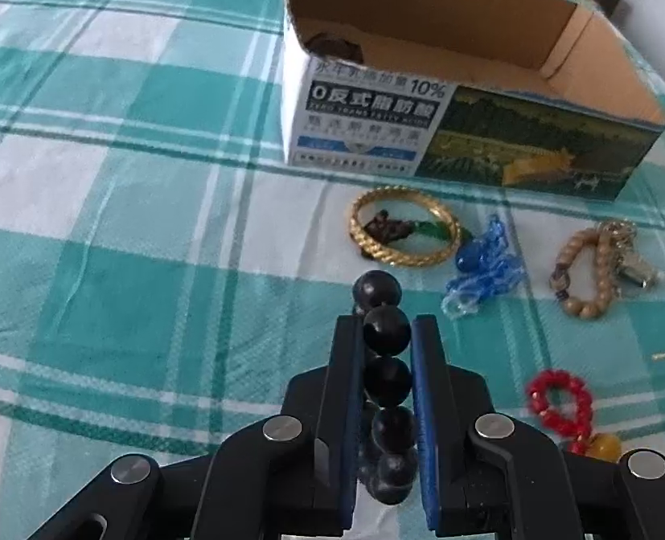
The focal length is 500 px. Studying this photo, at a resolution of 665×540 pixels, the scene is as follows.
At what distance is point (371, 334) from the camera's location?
0.120 m

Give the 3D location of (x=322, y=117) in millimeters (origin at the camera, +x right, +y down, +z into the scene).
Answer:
(-7, -86, 273)

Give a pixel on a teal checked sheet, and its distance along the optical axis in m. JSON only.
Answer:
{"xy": [66, 195], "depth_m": 0.248}

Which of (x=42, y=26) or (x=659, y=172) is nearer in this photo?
(x=42, y=26)

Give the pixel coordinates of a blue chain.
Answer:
(484,272)

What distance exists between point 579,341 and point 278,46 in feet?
1.053

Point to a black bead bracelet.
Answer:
[385,380]

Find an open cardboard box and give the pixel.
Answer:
[452, 75]

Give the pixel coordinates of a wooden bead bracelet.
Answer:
(584, 272)

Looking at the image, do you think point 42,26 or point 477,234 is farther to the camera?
point 42,26

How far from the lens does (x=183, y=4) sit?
0.391 m

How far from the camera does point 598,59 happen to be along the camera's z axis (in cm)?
37.9

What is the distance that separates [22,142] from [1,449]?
18.7 cm

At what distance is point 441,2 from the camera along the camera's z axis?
0.397 meters

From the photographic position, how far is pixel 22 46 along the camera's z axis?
312mm

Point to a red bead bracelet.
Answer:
(560, 400)

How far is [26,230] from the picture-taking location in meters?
0.229

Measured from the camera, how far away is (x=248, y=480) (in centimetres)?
7.0

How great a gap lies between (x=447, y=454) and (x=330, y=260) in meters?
0.195

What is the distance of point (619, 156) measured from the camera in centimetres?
31.2

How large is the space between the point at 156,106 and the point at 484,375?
26.2 cm

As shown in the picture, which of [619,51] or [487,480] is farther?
[619,51]

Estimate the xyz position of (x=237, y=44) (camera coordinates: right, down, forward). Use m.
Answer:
(-0.081, -0.180, 0.369)
